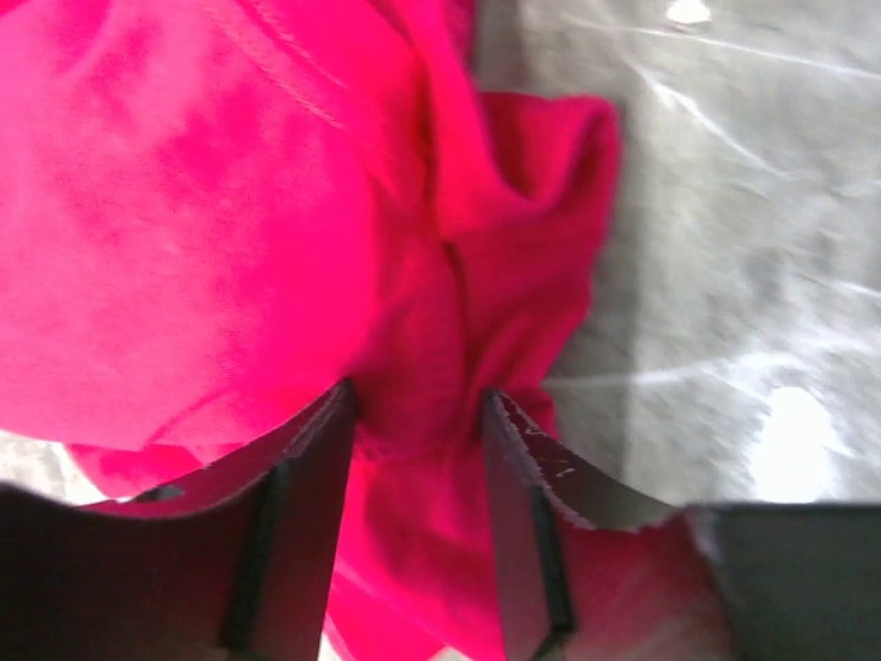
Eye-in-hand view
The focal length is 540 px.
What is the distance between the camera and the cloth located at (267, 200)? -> 0.123 metres.
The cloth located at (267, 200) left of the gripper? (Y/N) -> Y.
